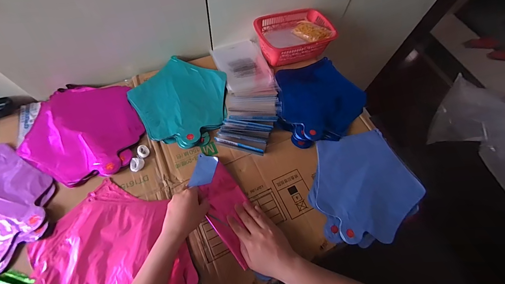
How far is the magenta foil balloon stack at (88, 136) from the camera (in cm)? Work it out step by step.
Edges: (26, 134), (143, 134)
Actual size ≈ 26.3 cm
Size in the image = 143 − 26 = 117 px
Focal length ≈ 220 px
Depth = focal length × actual size ÷ size in the image = 220 × 26.3 ÷ 117 = 49.5 cm
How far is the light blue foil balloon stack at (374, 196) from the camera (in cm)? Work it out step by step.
Edges: (308, 192), (426, 191)
Actual size ≈ 26.2 cm
Size in the image = √((426 − 308)² + (192 − 191)²) = 118 px
Depth = focal length × actual size ÷ size in the image = 220 × 26.2 ÷ 118 = 48.8 cm
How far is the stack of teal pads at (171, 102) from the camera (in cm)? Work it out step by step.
Edges: (127, 98), (225, 98)
Actual size ≈ 24.0 cm
Size in the image = 225 − 127 = 98 px
Depth = focal length × actual size ÷ size in the image = 220 × 24.0 ÷ 98 = 53.9 cm
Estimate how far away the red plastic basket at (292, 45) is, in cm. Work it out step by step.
Edges: (259, 46), (335, 27)
Actual size ≈ 22.2 cm
Size in the image = √((335 − 259)² + (46 − 27)²) = 78 px
Depth = focal length × actual size ÷ size in the image = 220 × 22.2 ÷ 78 = 62.6 cm
